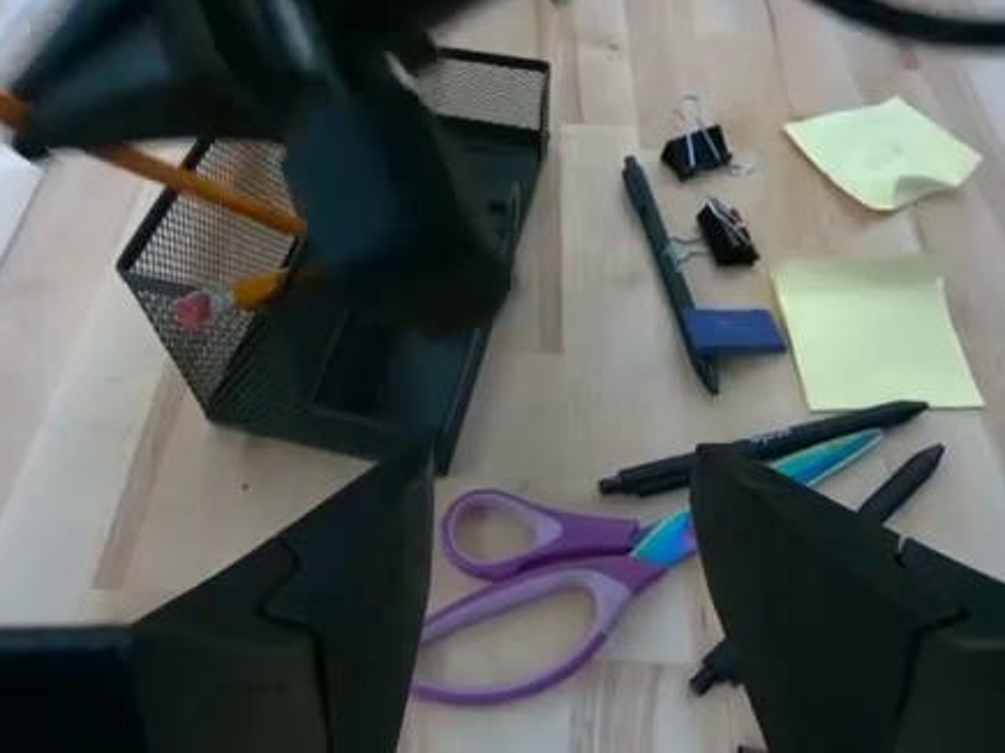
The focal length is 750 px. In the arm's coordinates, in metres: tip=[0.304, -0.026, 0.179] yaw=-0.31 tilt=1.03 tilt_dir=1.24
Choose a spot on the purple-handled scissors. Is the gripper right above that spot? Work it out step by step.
Purple-handled scissors: at (539, 580)
Going straight down, the gripper lands at: (516, 737)
Offset right in the image ~ 0.009 m
Offset up in the image ~ 0.050 m
Image right, in the arm's axes = (cos(yaw), sin(yaw)) = (cos(-0.31), sin(-0.31)) = (0.952, -0.305)
Image up, in the arm's axes = (-sin(yaw), cos(yaw)) = (0.305, 0.952)
Move = offset right * image right + offset up * image up = 0.009 * (0.952, -0.305) + 0.050 * (0.305, 0.952) = (0.024, 0.045) m
Target = tip + move = (0.304, -0.026) + (0.024, 0.045) = (0.328, 0.019) m
Length of the move = sqrt(0.024**2 + 0.045**2) = 0.051 m
Lined up (within 0.02 m)? 0.051 >= 0.02, so no
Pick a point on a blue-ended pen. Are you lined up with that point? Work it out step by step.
Blue-ended pen: at (678, 269)
Going straight down, the gripper lands at: (516, 737)
Offset right in the image ~ 0.079 m
Offset up in the image ~ 0.196 m
Image right, in the arm's axes = (cos(yaw), sin(yaw)) = (cos(-0.31), sin(-0.31)) = (0.952, -0.305)
Image up, in the arm's axes = (-sin(yaw), cos(yaw)) = (0.305, 0.952)
Move = offset right * image right + offset up * image up = 0.079 * (0.952, -0.305) + 0.196 * (0.305, 0.952) = (0.135, 0.162) m
Target = tip + move = (0.304, -0.026) + (0.135, 0.162) = (0.439, 0.136) m
Length of the move = sqrt(0.135**2 + 0.162**2) = 0.211 m
Lined up (within 0.02 m)? 0.211 >= 0.02, so no
